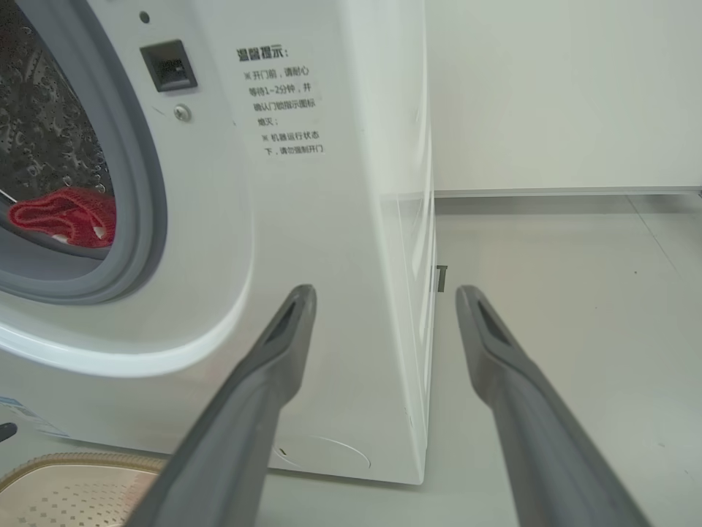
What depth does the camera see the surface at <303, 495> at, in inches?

16.9 inches

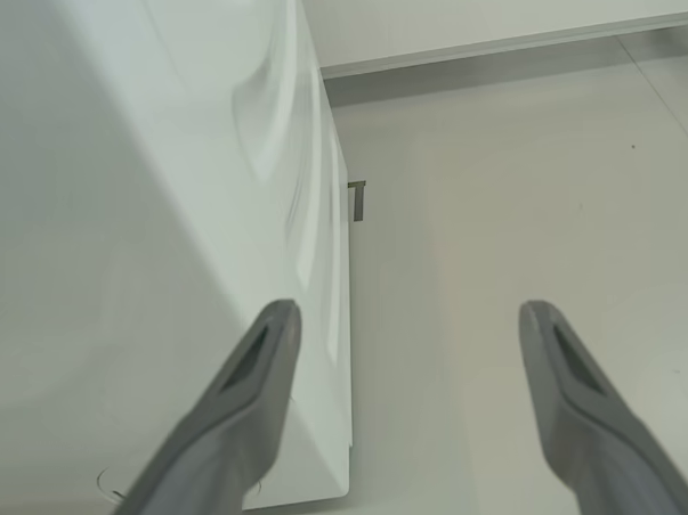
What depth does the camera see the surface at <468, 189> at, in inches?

26.7 inches

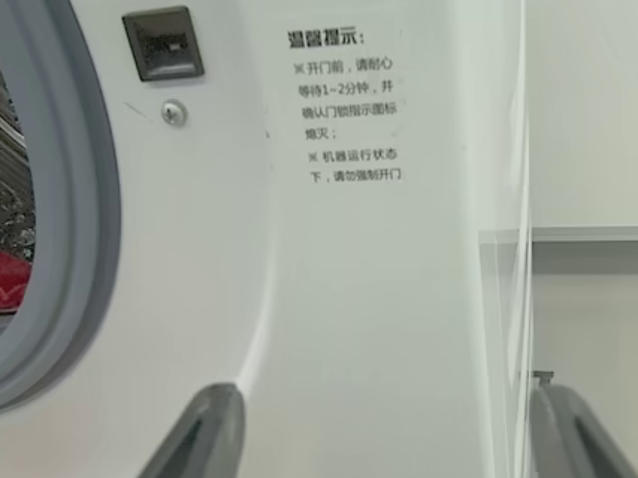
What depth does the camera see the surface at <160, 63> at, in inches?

9.4 inches

